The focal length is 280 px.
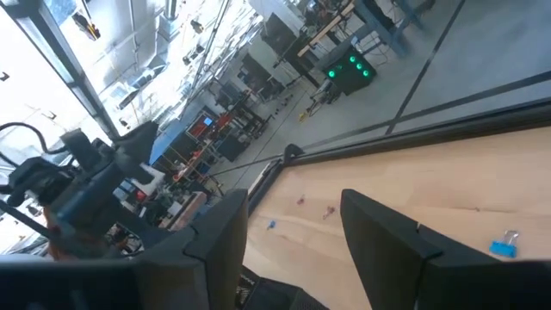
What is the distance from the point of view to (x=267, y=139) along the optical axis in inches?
185.65

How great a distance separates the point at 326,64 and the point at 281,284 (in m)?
3.573

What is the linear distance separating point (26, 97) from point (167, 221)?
2.340 meters

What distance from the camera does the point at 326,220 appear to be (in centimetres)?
46.2

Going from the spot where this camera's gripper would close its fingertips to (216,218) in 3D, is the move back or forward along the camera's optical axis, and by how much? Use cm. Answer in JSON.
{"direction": "back", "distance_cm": 3.5}

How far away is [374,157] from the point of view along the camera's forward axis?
474 mm

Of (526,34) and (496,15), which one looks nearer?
(526,34)

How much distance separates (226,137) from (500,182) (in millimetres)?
4546

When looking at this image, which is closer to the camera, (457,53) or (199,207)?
(199,207)

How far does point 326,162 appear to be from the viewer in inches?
24.47

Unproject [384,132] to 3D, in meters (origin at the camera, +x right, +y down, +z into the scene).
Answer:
(0.934, -0.191, 2.371)

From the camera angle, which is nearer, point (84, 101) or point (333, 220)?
point (333, 220)

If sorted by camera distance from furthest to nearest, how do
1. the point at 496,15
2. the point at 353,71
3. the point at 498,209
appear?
1. the point at 353,71
2. the point at 496,15
3. the point at 498,209

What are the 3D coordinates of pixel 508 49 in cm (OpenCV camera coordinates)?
(155.1, -69.8, 183.0)

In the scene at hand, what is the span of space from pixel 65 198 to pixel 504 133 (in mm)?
599

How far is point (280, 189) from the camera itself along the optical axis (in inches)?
29.03

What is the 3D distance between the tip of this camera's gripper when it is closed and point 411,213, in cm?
26.6

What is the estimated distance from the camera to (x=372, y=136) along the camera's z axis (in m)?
2.494

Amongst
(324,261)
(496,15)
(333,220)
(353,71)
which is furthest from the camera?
(353,71)

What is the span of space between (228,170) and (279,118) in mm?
1227

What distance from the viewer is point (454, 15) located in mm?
2899

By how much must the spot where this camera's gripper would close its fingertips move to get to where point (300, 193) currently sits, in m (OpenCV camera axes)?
(0.047, 0.067, 0.509)

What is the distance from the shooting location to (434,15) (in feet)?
10.845

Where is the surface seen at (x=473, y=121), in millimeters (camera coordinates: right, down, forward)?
(236, -39, 329)

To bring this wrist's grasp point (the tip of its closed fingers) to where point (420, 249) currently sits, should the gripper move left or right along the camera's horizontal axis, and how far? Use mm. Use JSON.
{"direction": "right", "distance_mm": 21}

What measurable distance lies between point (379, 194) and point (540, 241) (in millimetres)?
199

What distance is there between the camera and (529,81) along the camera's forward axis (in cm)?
150.3
